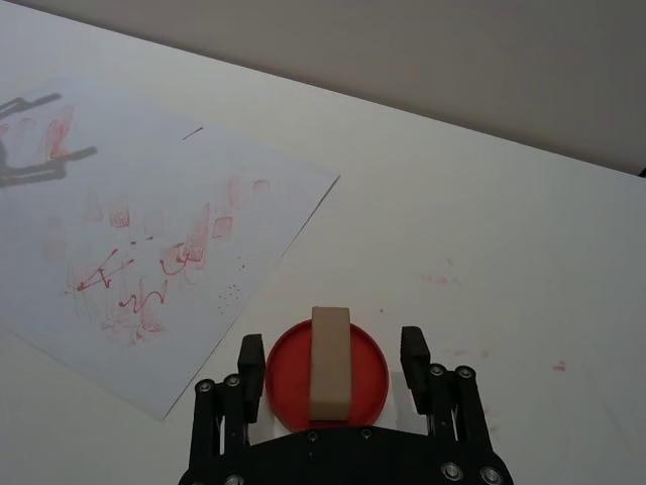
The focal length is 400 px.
nearer the camera, point (x=281, y=150) or the table located at (x=445, y=278) ... table located at (x=445, y=278)
Euclidean point (x=100, y=205)–the table located at (x=445, y=278) (cm) ... 24
farther item, point (x=71, y=269) vs point (x=112, y=157) ... point (x=112, y=157)
depth reading for point (x=35, y=317) (cm) ... 24
measured depth of point (x=100, y=205) (cm) ... 28
